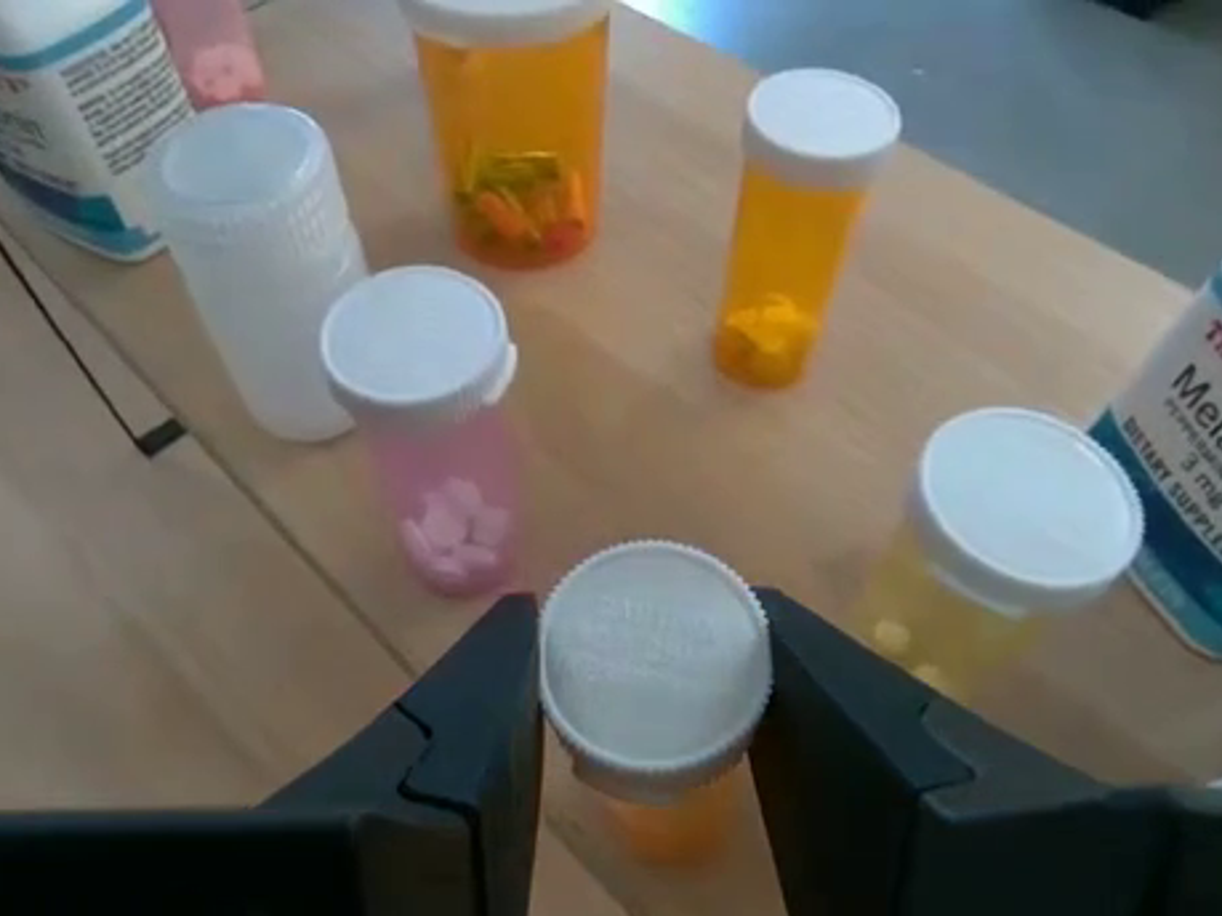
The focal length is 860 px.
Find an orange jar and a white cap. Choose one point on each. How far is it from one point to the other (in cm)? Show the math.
Orange jar: pixel (504, 121), depth ≈ 18.1 cm
White cap: pixel (658, 698), depth ≈ 9.1 cm
Gap in the image plane ≈ 10.1 cm
Depth gap = 18.1 - 9.1 = 9.0 cm
Total distance = √(gap in the image plane² + depth gap²) = √(10.1² + 9.0²) = 13.5 cm
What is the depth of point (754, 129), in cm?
14.6
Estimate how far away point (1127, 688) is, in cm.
15.2
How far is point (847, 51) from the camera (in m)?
2.037
